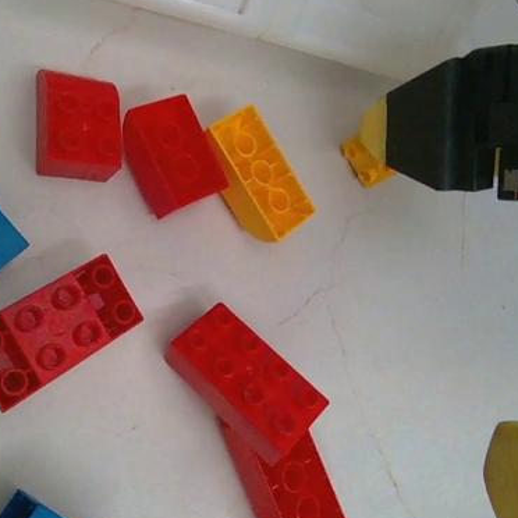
Query: If the image is turned a quarter turn counterclockwise, does the orange-yellow lego at column 265, row 173 end up lower or higher than the held lego at column 362, row 163?
Result: lower
Query: Is less or more of the held lego at column 362, row 163 found on the photo's right half than on its left half?
Result: more
